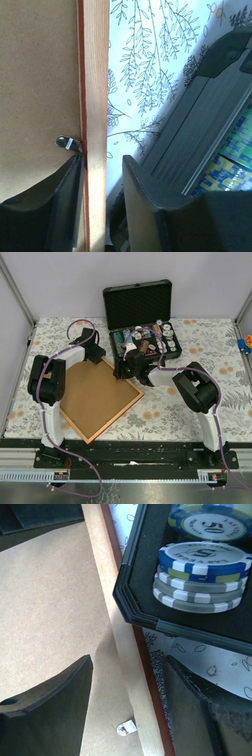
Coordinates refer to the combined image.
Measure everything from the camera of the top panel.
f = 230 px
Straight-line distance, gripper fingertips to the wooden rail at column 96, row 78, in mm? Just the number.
51

